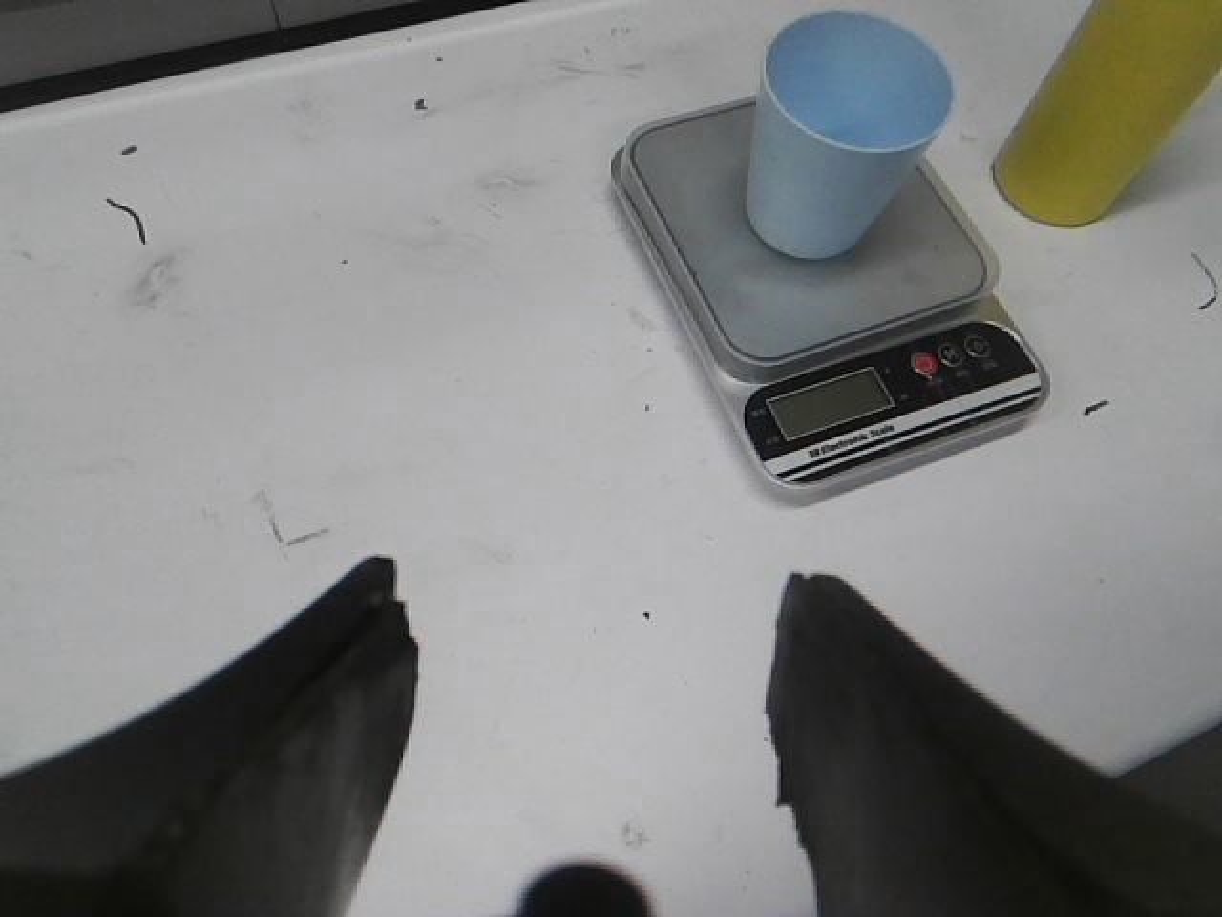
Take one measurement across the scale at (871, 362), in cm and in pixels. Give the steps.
Real span ~ 14.6 cm
Edges: (696, 343), (961, 211)
Span in pixels = sqrt((961 - 696)**2 + (343 - 211)**2) = 296 px
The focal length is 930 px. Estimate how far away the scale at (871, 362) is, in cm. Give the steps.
Distance = focal length * real span / span in pixels = 930 * 14.6 / 296 = 45.9 cm
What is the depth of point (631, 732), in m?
0.360
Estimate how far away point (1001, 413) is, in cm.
41.8
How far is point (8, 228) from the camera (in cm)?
44.9
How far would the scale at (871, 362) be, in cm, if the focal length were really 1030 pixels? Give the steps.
Distance = focal length * real span / span in pixels = 1030 * 14.6 / 296 = 50.8 cm
